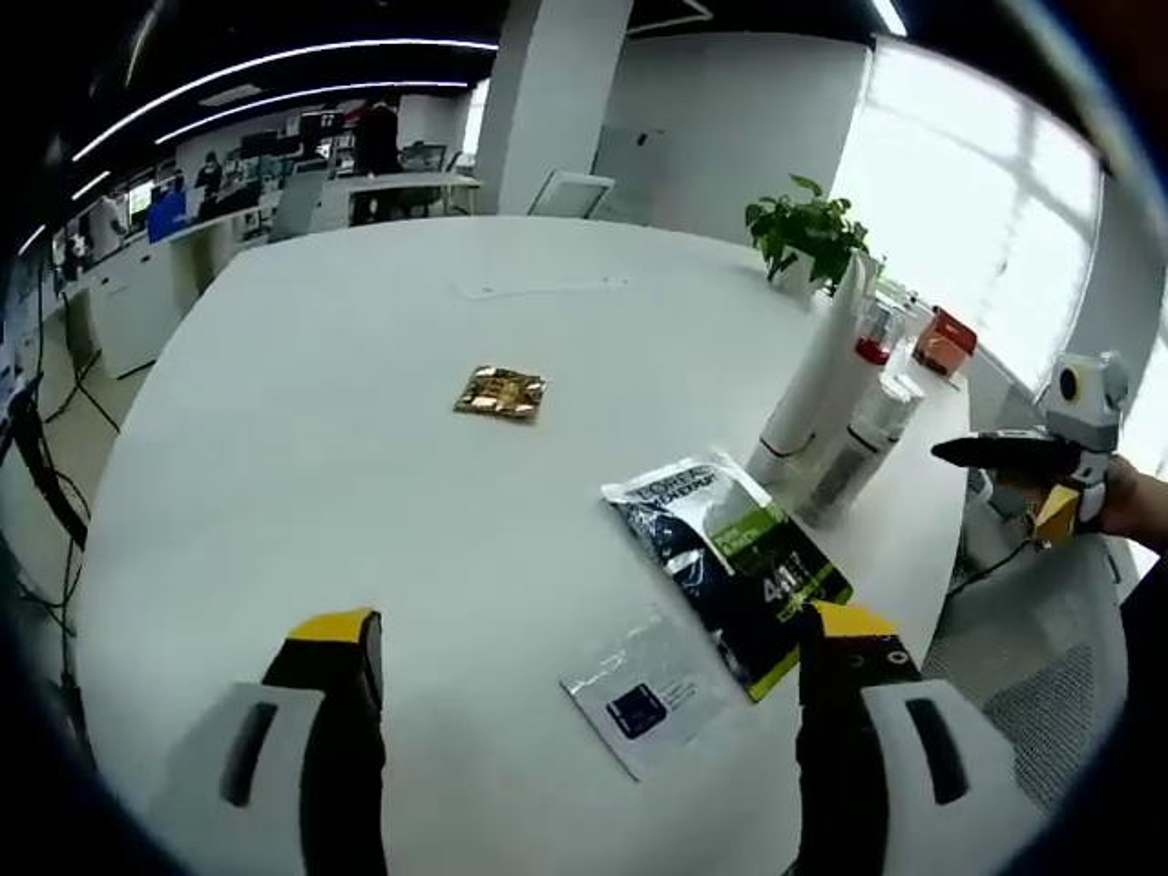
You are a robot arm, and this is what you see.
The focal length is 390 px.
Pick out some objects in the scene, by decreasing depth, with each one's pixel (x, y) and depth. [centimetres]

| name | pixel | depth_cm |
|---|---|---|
| office chair | [564, 194] | 108.6 |
| green potted plant | [809, 245] | 75.5 |
| gold foil packet | [495, 391] | 30.5 |
| white bottle | [787, 431] | 25.3 |
| black green snack bag | [747, 568] | 21.4 |
| clear plastic bottle | [882, 415] | 19.6 |

